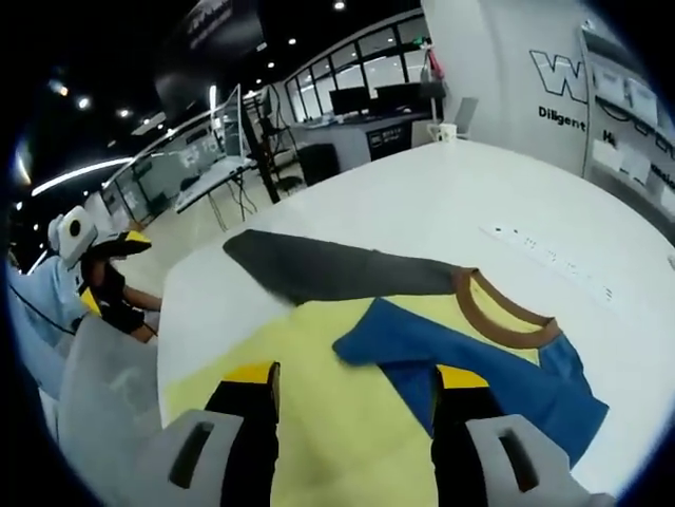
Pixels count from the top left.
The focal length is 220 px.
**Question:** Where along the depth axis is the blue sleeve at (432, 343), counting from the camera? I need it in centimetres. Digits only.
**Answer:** 19.6

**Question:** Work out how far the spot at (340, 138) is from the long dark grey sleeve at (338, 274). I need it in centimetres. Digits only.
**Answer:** 223.8

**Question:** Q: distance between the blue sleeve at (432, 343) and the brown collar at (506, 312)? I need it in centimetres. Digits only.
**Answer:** 9.3

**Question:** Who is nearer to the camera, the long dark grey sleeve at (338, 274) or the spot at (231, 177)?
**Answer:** long dark grey sleeve at (338, 274)

